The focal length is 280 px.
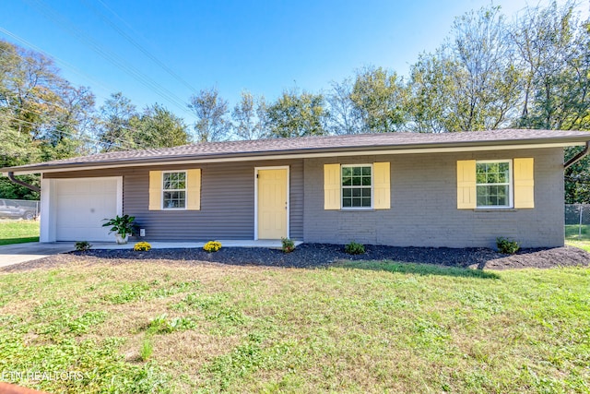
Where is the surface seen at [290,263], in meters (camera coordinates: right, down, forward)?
(-0.08, 1.22, 5.08)

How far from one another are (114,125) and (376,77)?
21.4 m

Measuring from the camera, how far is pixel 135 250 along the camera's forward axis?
6.53m

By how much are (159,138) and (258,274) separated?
21166mm

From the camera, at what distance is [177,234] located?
7.89 metres

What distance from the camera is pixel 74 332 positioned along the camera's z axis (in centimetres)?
260

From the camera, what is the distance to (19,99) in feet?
64.4

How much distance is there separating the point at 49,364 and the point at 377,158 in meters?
6.34

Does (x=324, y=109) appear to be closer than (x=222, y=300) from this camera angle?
No

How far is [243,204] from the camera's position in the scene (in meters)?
7.54

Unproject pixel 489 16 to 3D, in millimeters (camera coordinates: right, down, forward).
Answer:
(10690, -9907, 15141)

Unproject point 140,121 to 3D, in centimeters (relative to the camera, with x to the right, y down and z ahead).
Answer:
(-1327, -650, 2373)

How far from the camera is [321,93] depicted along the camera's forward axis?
1994 cm

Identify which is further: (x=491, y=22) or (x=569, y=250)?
(x=491, y=22)

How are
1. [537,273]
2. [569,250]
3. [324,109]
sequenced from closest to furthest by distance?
[537,273] → [569,250] → [324,109]

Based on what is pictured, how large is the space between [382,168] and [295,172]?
7.10 ft

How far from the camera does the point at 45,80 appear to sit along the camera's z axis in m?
21.2

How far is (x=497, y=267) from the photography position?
16.1 feet

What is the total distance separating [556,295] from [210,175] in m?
7.32

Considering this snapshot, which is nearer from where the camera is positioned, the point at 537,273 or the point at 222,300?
the point at 222,300

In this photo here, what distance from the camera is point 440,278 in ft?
13.4

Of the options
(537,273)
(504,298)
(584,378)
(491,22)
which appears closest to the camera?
(584,378)

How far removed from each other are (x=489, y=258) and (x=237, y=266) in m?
4.81
